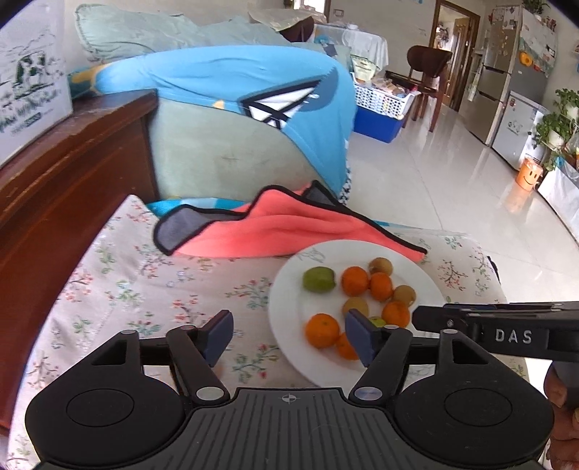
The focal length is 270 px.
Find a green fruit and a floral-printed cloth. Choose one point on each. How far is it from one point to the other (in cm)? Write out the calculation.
Green fruit: pixel (318, 280), depth ≈ 28.1 cm
Floral-printed cloth: pixel (123, 284), depth ≈ 27.5 cm
Offset in the image plane ≈ 22.8 cm
Depth offset = 28.1 - 27.5 = 0.6 cm
Distance = √(offset in the image plane² + depth offset²) = √(22.8² + 0.6²) = 22.8 cm
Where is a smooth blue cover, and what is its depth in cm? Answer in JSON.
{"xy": [224, 77], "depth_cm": 29.9}
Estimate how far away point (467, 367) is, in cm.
6.2
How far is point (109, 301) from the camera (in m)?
0.26
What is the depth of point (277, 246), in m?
0.33
